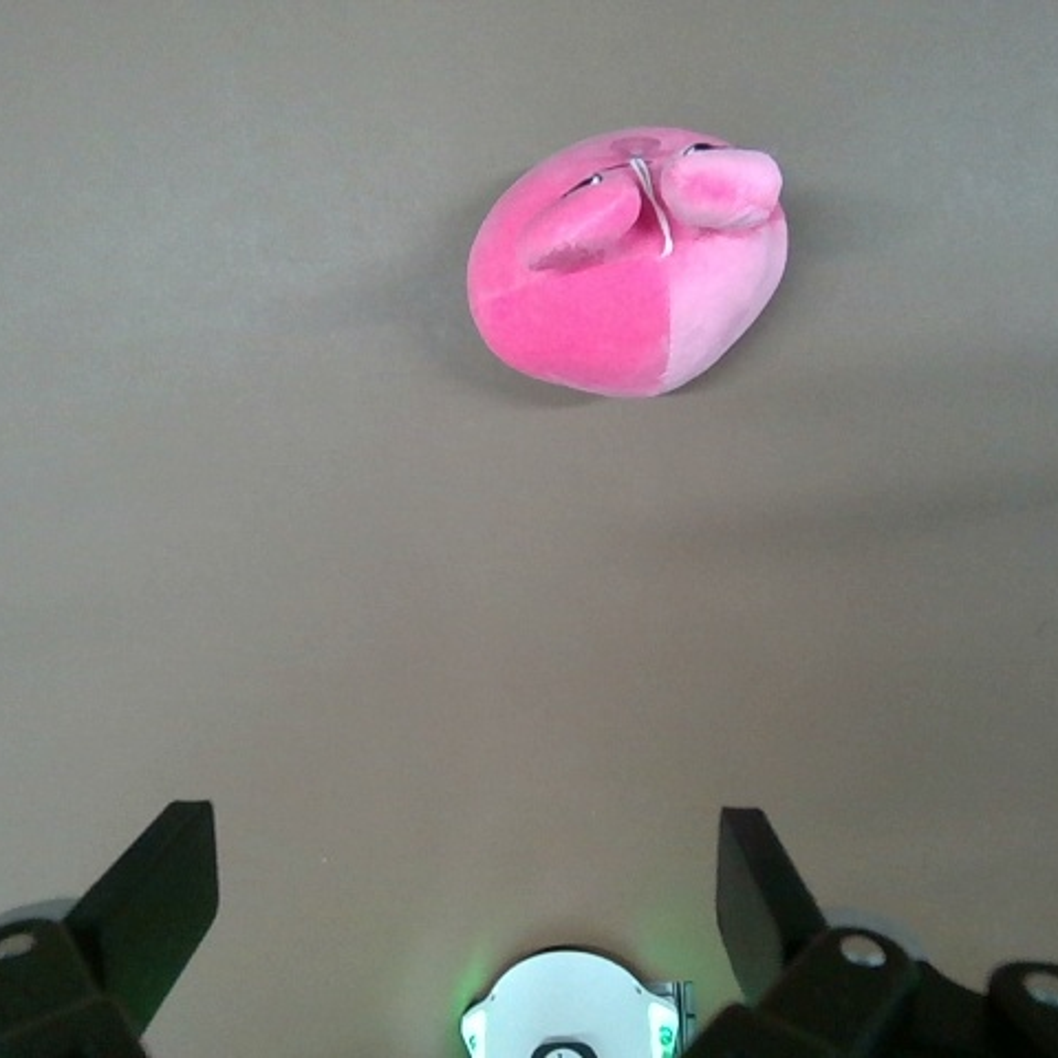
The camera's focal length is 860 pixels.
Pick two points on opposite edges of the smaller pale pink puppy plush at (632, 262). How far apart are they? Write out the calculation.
Real size ≈ 17.1 cm
Opposite edges: (470, 262), (785, 262)
Apparent size = 785 − 470 = 315 px
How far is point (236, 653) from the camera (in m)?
0.66
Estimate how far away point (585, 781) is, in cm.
67.5
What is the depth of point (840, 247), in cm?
56.8
